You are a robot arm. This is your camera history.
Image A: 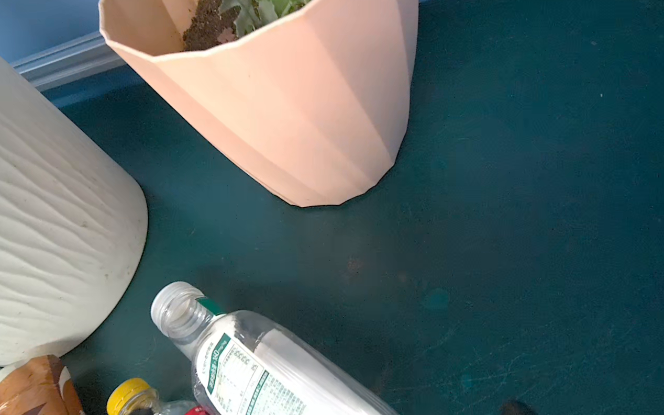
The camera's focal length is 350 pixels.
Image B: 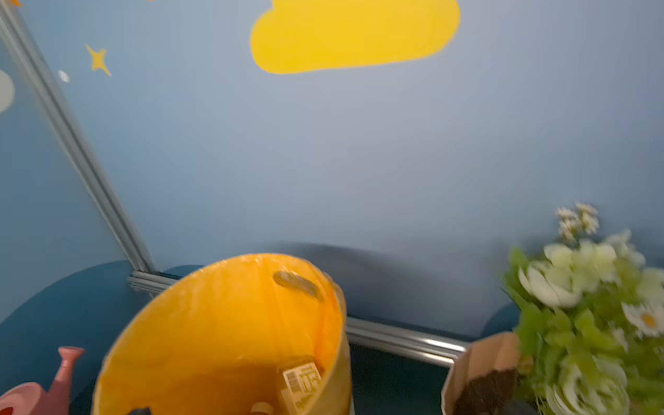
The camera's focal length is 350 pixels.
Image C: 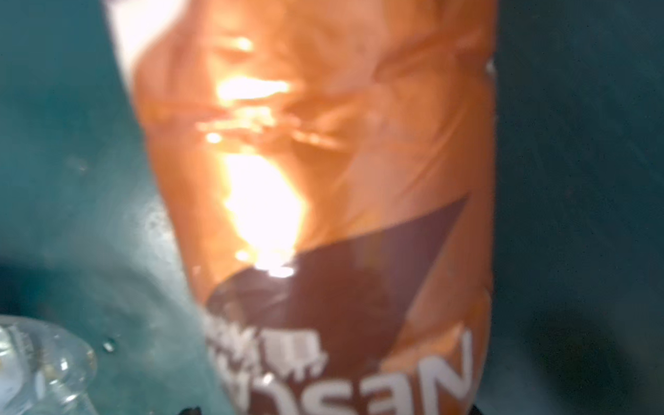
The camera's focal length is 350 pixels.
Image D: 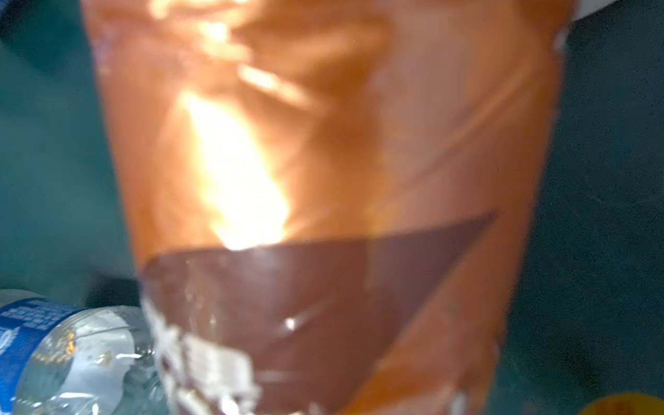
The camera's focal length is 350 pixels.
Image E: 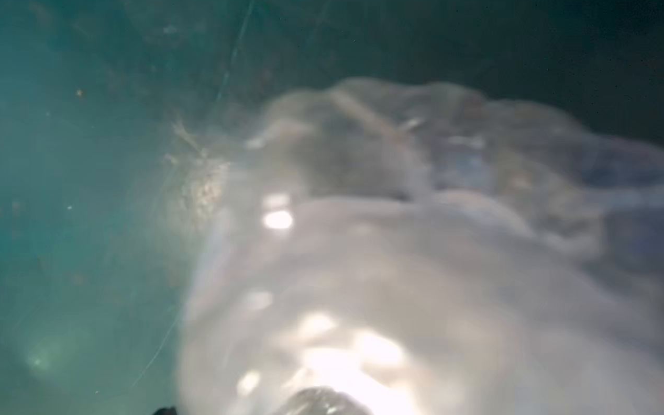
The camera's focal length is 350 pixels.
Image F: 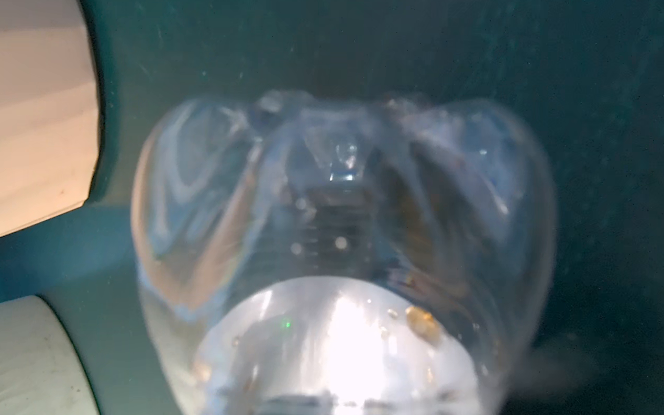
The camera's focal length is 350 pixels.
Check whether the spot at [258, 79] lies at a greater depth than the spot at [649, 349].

Yes.

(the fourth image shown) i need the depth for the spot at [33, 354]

13.3 centimetres.

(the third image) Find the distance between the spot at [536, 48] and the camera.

8.5 centimetres.

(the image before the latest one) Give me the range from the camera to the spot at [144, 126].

9.6 centimetres.

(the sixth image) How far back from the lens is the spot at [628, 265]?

6.8 centimetres.

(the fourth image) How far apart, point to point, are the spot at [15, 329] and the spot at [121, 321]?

4.6 centimetres.

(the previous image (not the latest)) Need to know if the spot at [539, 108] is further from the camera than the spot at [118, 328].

No.

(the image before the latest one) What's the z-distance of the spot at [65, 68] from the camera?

9.5 centimetres.

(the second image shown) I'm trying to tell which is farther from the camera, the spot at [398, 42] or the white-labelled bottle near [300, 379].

The white-labelled bottle near [300, 379].

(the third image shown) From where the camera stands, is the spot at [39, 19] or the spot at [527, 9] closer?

The spot at [527, 9].

